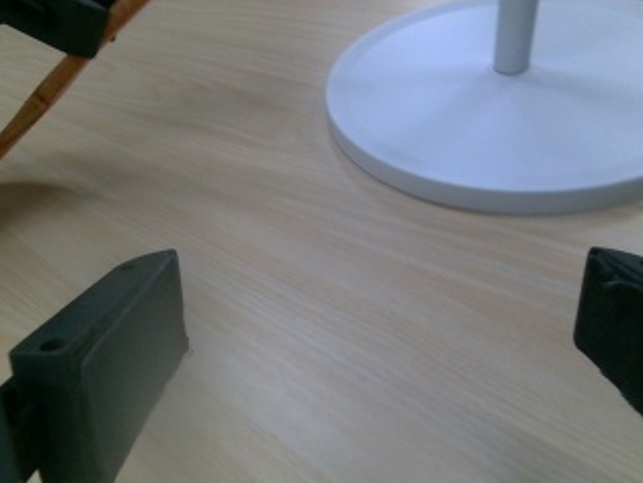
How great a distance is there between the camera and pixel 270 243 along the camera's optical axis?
19.8 cm

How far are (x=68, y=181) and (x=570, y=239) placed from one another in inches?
10.41

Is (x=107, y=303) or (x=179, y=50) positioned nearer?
(x=107, y=303)

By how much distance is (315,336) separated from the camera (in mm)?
162

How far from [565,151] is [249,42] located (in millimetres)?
263

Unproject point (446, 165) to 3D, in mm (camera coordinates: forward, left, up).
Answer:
(193, -55, 33)

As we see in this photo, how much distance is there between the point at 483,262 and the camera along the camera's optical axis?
168 millimetres

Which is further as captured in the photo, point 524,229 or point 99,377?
point 524,229

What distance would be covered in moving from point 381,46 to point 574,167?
15.7cm

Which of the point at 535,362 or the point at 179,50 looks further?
the point at 179,50

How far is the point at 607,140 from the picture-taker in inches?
7.21

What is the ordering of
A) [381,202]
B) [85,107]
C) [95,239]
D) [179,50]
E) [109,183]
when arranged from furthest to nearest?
[179,50], [85,107], [109,183], [95,239], [381,202]

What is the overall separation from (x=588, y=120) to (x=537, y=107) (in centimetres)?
2.4

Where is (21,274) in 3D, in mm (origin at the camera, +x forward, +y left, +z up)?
(218, 143, -16)

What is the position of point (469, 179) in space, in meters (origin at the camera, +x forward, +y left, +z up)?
(0.184, -0.062, 0.026)

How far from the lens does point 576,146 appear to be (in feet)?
0.61

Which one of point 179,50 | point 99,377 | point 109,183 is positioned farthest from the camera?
point 179,50

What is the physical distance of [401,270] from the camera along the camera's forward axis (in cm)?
17.4

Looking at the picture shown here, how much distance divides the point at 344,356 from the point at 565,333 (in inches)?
2.90

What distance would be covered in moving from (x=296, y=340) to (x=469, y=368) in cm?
6.0

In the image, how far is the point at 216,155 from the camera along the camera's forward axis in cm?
25.4

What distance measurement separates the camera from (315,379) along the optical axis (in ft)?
0.49

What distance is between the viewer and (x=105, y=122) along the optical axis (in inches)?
12.12
